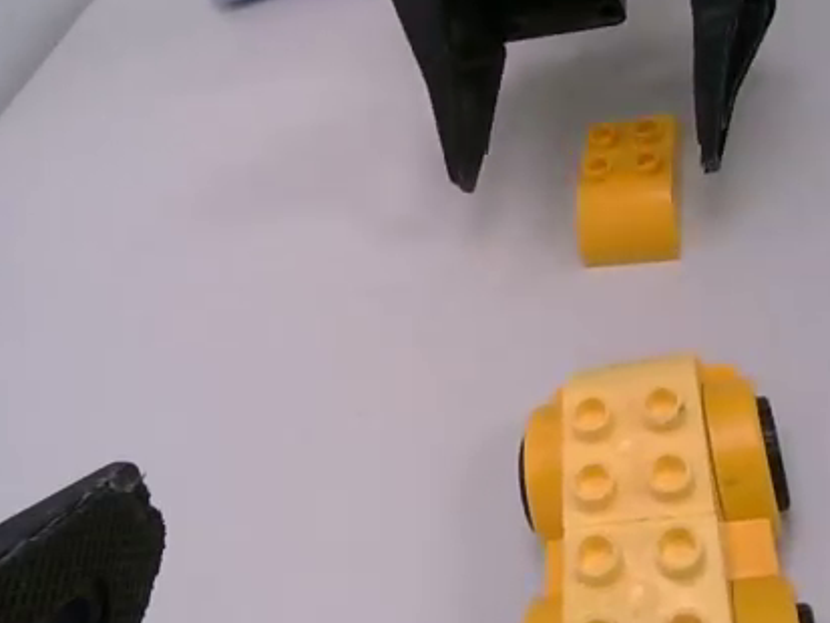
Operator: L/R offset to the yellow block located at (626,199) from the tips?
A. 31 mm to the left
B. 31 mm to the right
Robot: B
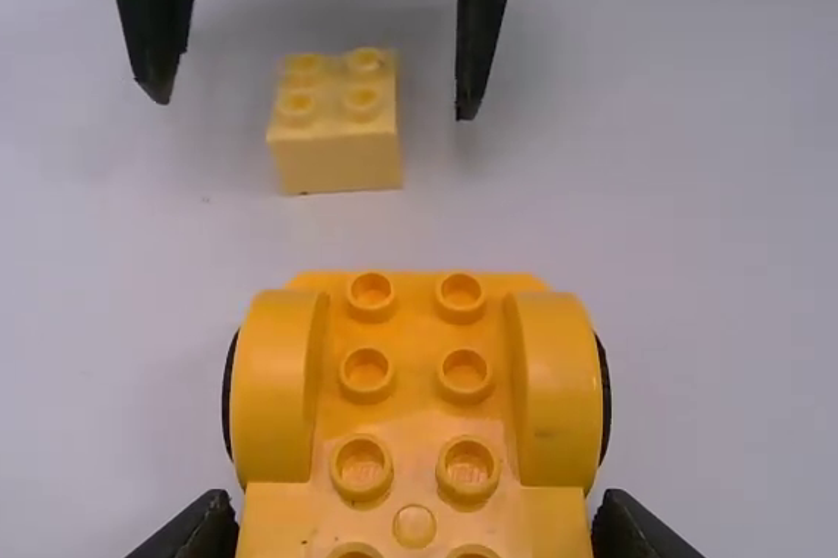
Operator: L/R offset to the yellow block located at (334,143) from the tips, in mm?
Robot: 18 mm to the left
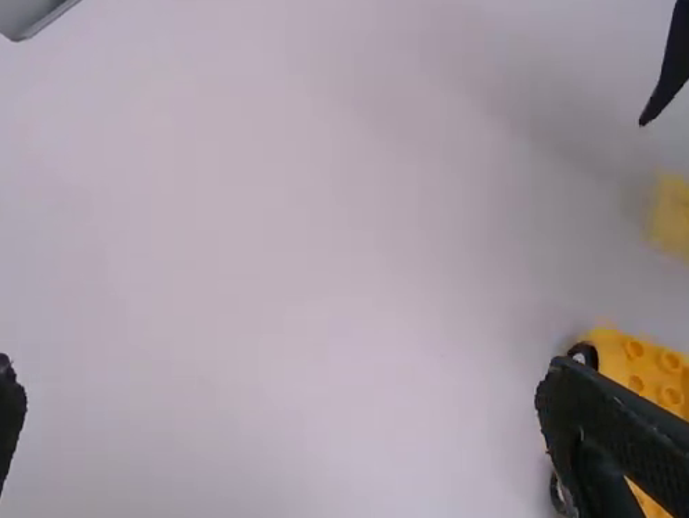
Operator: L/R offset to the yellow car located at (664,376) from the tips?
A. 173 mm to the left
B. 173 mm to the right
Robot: B
